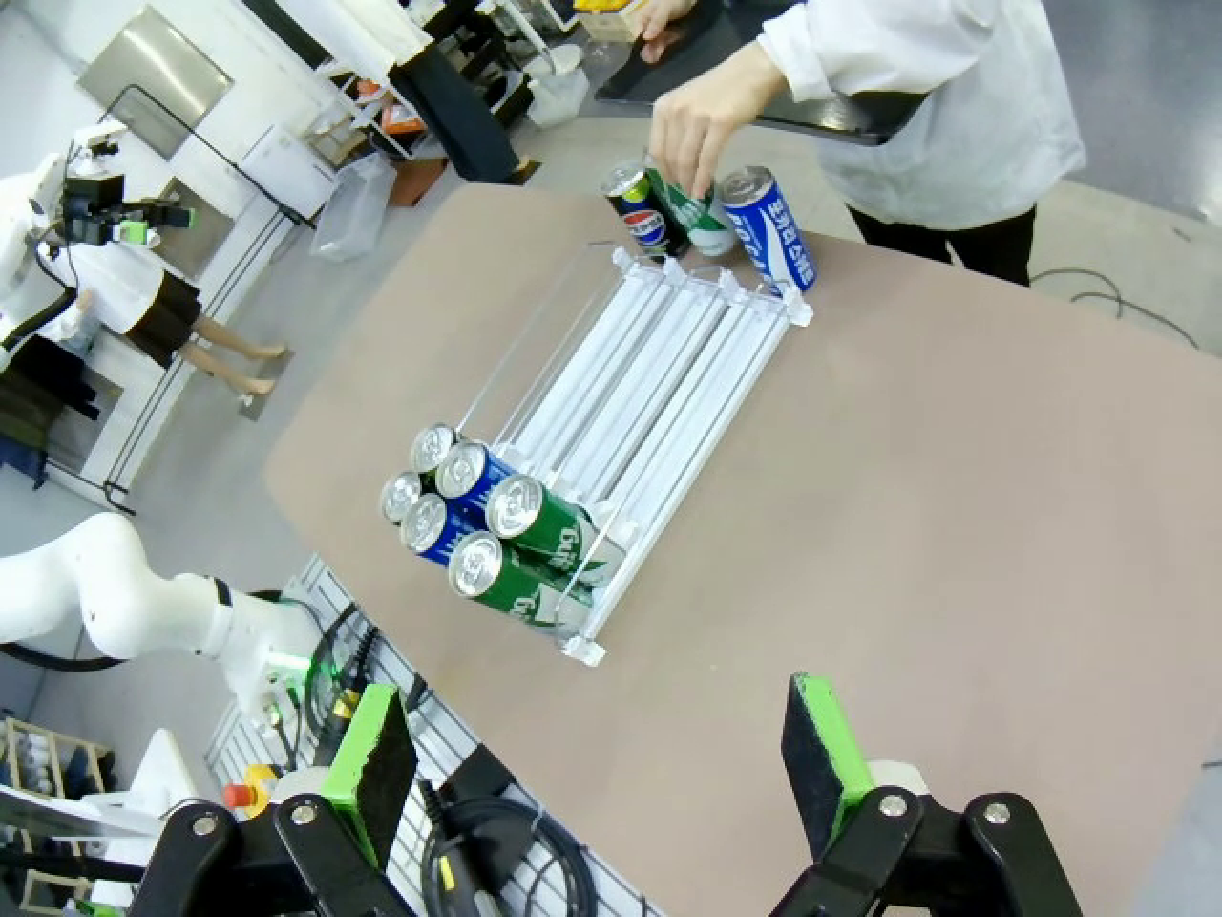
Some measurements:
true width of the green can at [489, 574]: 43 mm.
the green can at [489, 574] / the blue can at [468, 472] distance: 98 mm.
closer: the blue can at [468, 472] or the Pepsi can at [631, 191]: The blue can.
lens-to-green can at [489, 574] distance: 497 mm.
